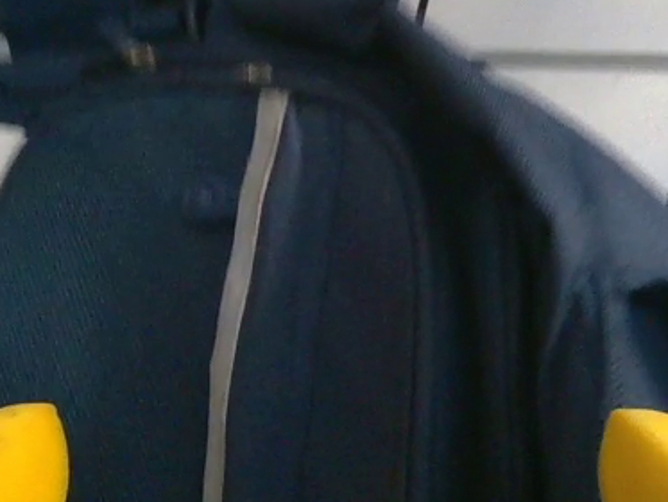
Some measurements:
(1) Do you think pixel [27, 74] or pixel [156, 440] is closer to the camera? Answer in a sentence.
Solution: For pixel [27, 74] versus pixel [156, 440], closer to the camera is pixel [156, 440].
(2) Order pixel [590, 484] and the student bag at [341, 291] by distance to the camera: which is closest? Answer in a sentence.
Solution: Of pixel [590, 484] and the student bag at [341, 291], the shallower in depth is pixel [590, 484].
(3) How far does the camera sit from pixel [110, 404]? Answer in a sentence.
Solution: The range from the camera to pixel [110, 404] is 20.3 centimetres.
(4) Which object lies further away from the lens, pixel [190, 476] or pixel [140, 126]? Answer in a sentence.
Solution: Comparing how far pixel [190, 476] and pixel [140, 126] are from the camera, the farther is pixel [140, 126].
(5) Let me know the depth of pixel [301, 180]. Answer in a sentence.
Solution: The range from the camera to pixel [301, 180] is 20.2 centimetres.
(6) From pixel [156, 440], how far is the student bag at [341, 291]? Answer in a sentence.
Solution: Going straight from pixel [156, 440] to the student bag at [341, 291] covers 6.5 centimetres.
